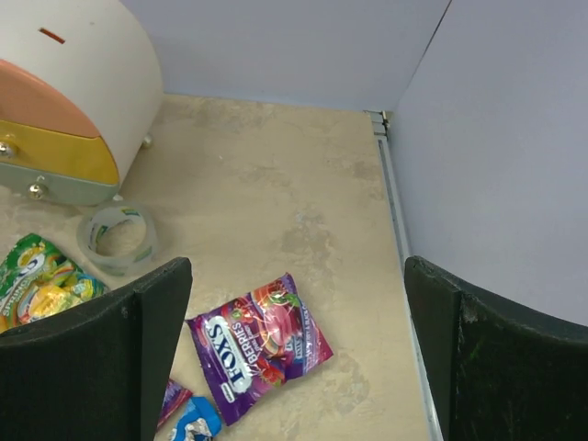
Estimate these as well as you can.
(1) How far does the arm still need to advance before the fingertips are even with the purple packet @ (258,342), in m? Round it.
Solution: 0.08 m
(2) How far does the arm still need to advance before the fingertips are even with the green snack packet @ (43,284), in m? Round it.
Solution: 0.13 m
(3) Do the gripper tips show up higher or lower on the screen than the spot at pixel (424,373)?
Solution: Higher
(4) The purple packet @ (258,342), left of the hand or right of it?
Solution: Left
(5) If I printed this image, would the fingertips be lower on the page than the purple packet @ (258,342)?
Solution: No
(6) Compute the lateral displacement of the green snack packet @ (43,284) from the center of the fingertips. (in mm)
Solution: 302 mm left
